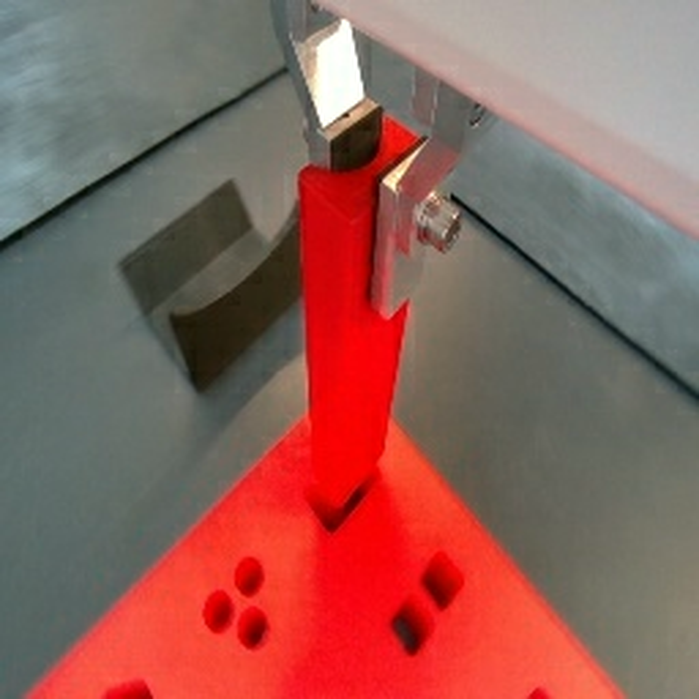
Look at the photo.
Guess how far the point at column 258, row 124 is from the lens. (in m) 0.498
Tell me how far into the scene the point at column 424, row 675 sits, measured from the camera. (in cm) 21.4
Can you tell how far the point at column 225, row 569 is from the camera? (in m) 0.235
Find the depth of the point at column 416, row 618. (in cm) 24.1
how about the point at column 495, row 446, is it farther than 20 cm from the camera yes
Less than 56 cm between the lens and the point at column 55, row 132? yes
